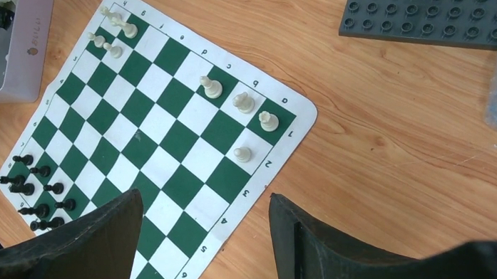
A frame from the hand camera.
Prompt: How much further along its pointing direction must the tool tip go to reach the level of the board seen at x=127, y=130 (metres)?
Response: 0.187 metres

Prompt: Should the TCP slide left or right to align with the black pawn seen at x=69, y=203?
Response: left

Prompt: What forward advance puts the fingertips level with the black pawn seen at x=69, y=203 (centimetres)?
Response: 12.5 centimetres

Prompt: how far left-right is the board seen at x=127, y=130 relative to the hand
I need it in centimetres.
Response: 10.3 centimetres to the left

